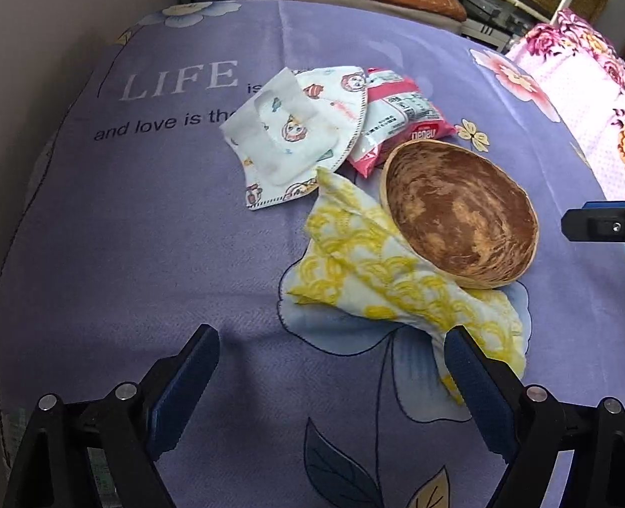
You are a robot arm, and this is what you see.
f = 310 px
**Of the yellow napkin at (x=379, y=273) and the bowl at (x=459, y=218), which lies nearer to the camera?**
The yellow napkin.

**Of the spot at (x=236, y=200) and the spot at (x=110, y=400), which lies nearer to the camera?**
The spot at (x=110, y=400).

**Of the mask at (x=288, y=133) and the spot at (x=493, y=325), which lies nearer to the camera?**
The spot at (x=493, y=325).

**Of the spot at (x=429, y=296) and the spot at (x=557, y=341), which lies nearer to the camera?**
The spot at (x=429, y=296).

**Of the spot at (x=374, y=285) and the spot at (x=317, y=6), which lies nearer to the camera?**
The spot at (x=374, y=285).

